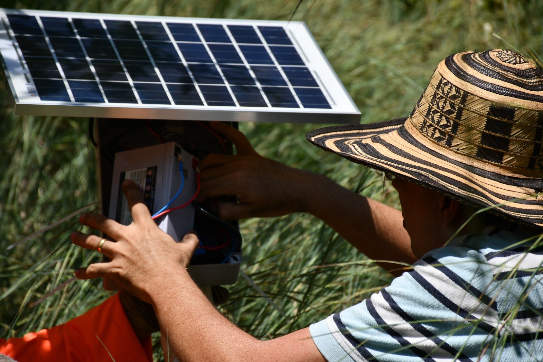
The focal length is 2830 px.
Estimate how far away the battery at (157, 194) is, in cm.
406.6
